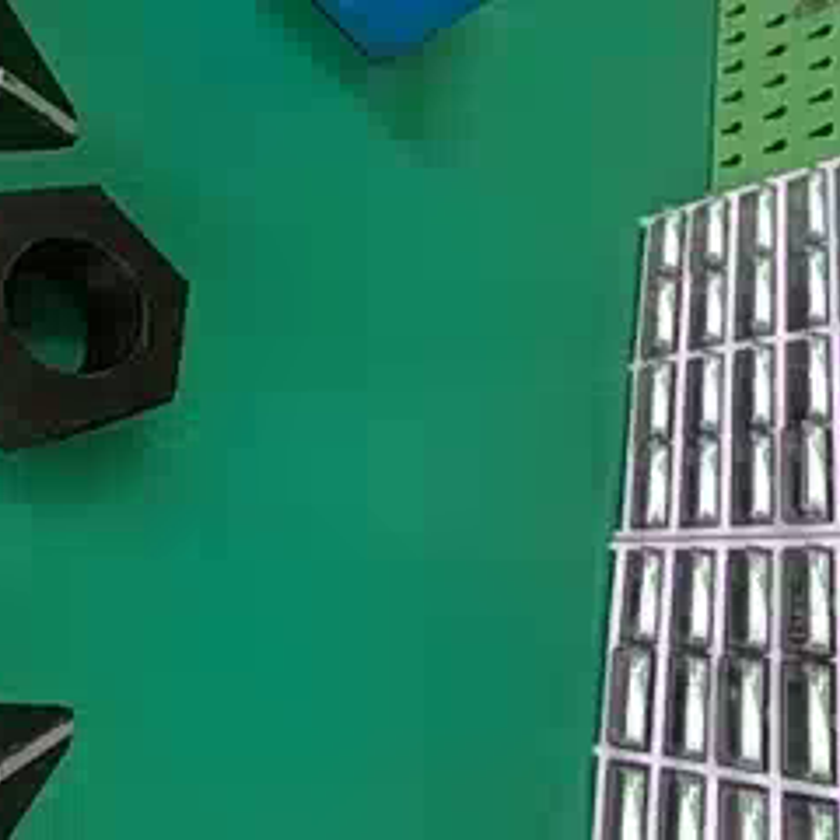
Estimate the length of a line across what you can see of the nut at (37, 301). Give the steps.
True size ≈ 8.6 cm
Opposite edges: (28, 190), (50, 441)
Size in the image = √((50 − 28)² + (441 − 190)²) = 252 px
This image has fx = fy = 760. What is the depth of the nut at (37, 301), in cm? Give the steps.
Depth = focal length × true size / size in the image = 760 × 8.6 / 252 = 25.9 cm
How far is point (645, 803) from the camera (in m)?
0.54
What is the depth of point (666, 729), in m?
0.55
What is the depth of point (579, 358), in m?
0.64
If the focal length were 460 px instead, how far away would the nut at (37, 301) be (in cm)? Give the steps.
Depth = focal length × true size / size in the image = 460 × 8.6 / 252 = 15.7 cm
